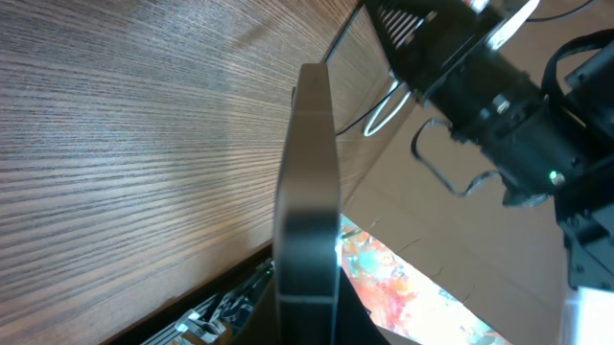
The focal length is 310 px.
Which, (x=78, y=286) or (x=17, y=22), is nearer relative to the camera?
(x=17, y=22)

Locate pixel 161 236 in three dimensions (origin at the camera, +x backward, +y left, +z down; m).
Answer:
(-0.249, 0.118, 0.051)

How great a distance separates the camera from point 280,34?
209 millimetres

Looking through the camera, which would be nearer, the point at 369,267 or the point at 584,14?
the point at 584,14

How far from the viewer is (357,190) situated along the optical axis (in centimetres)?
96.3

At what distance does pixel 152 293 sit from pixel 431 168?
75.8 cm

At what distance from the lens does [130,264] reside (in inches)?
9.40

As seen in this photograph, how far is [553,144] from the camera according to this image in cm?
19.7

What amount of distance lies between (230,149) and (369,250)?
236.1 cm

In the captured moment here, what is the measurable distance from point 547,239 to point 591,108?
0.74 metres

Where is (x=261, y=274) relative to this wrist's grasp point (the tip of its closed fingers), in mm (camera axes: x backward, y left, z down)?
(-380, 71, 121)

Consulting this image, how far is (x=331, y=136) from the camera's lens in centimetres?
7.2

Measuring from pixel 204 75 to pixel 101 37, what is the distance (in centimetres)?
6.0

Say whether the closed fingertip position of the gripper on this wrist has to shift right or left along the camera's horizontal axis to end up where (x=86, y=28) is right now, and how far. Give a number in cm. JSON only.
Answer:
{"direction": "left", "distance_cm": 8.2}

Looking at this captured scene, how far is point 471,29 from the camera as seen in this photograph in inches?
7.60

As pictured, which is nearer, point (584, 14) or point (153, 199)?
point (153, 199)

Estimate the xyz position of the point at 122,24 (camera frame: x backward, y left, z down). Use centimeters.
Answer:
(-12.5, 7.5, -6.0)

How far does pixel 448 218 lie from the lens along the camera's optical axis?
0.85 metres

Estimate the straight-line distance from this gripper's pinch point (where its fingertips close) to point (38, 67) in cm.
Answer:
12.2

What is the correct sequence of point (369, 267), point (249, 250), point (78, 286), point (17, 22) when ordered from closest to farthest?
point (17, 22) → point (78, 286) → point (249, 250) → point (369, 267)

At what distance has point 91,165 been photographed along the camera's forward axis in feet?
0.51

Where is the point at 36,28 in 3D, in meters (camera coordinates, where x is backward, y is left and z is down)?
(-0.105, 0.092, -0.049)

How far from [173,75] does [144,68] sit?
0.02 metres

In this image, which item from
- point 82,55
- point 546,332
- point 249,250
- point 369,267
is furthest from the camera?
point 369,267

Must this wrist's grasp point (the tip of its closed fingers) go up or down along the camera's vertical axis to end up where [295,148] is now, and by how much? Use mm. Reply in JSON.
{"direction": "up", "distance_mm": 39}

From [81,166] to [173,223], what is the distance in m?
0.11

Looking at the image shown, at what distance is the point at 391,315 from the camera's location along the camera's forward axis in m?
2.42
